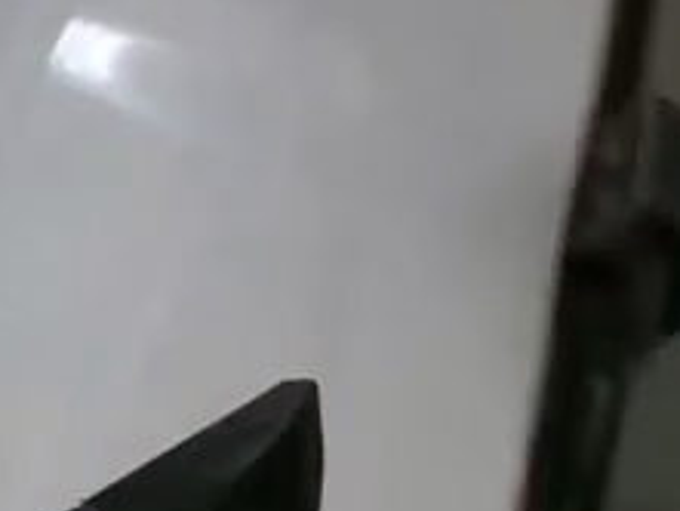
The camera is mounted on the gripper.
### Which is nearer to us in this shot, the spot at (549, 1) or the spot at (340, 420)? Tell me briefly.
Pretty sure it's the spot at (340, 420).

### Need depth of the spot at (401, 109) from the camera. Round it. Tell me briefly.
Roughly 33 cm from the viewpoint.

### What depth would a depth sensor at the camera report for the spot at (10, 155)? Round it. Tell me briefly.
Around 30 cm.

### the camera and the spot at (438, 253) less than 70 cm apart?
yes

